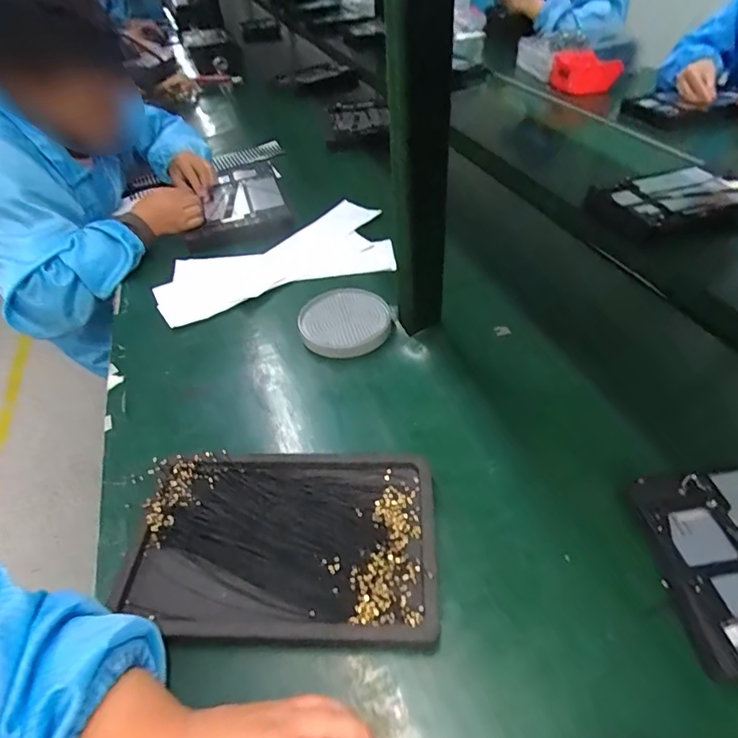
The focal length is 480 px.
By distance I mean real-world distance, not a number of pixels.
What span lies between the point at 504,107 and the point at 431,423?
1307mm

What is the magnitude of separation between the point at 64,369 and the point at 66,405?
0.119m

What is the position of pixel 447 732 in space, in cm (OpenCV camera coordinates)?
(5.1, 23.7, 31.0)

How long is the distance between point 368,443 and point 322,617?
0.563 feet

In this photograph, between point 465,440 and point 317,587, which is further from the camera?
point 465,440

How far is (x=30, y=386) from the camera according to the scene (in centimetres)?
154.9

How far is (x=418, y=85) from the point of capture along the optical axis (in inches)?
14.74

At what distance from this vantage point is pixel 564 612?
1.160ft

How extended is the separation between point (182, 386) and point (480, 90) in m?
1.297

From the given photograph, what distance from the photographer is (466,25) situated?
1481mm

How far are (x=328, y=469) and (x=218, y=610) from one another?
142 millimetres

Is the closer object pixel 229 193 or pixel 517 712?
pixel 517 712

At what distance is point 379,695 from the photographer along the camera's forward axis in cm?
32.5

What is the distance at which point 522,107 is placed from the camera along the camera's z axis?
1.421 metres

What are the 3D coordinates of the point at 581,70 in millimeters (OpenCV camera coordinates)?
(488, -684, 1090)

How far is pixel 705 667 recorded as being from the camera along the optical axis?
31.5 cm

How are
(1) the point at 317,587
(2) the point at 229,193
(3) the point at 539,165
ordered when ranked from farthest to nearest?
(3) the point at 539,165 → (2) the point at 229,193 → (1) the point at 317,587

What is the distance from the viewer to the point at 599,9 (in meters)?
1.248

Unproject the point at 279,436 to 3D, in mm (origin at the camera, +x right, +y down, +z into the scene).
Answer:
(-91, 69, 488)

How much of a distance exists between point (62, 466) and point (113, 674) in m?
1.515

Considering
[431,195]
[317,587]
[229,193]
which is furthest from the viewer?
[229,193]

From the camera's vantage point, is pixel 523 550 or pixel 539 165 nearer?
pixel 523 550

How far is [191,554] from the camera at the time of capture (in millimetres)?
390
